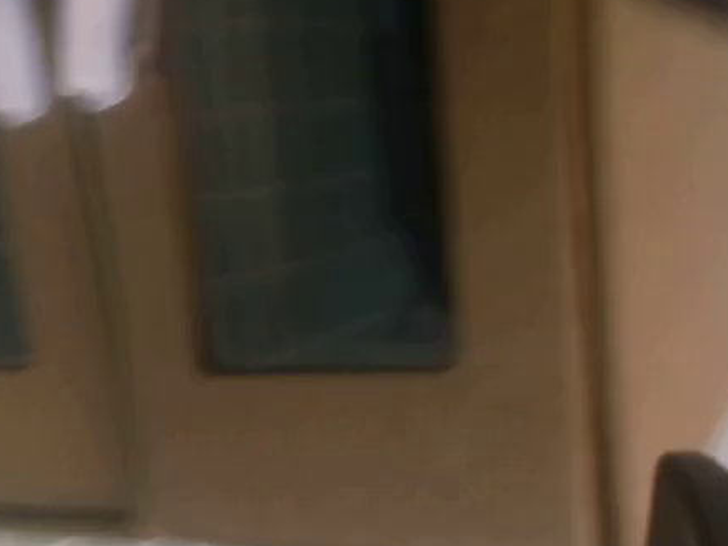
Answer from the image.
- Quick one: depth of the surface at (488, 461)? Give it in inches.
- ~9.3 in
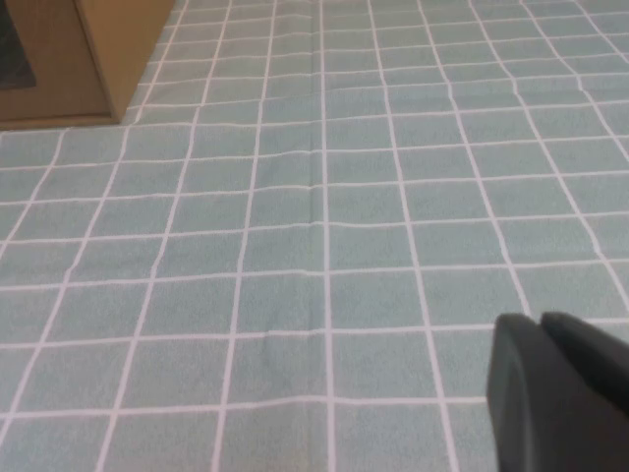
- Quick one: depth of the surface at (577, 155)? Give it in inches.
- ~15.0 in
